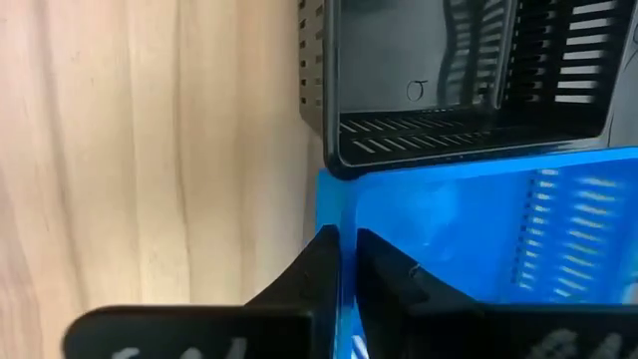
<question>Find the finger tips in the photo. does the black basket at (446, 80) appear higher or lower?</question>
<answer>Higher</answer>
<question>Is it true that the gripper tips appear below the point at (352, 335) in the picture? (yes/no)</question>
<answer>No</answer>
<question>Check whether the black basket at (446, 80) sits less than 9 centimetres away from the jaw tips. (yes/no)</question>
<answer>No</answer>
